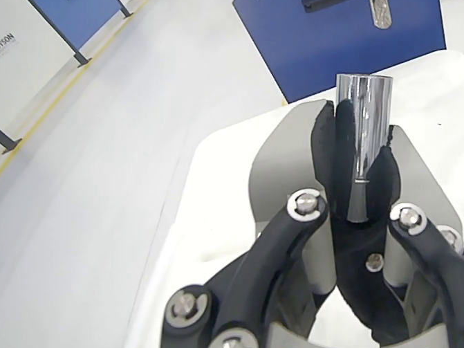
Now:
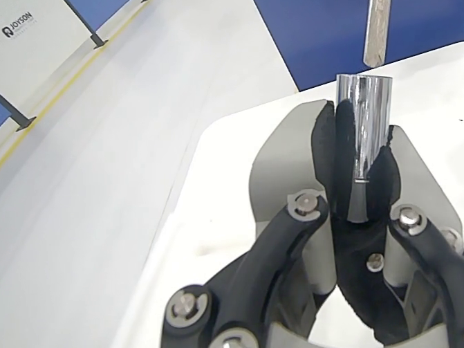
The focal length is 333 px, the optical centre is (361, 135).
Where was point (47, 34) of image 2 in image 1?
[30, 54]
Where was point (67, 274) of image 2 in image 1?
[62, 295]
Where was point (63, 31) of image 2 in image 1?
[46, 51]
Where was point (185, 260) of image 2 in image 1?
[188, 267]
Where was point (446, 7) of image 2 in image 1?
[422, 19]
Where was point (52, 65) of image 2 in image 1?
[36, 85]
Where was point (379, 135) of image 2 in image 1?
moved
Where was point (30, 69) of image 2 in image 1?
[14, 91]
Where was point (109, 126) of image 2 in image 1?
[97, 144]
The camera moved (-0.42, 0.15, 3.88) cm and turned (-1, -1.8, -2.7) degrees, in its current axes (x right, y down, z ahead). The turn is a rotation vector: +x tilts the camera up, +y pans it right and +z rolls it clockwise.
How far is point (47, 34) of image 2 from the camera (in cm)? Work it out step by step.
Same point in image 1: (30, 54)
Lens distortion: too large to triangulate
Estimated depth ≈ 315.4 cm
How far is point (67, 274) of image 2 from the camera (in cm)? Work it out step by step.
Same point in image 1: (62, 295)
Lens distortion: too large to triangulate
Estimated depth ≈ 134.0 cm
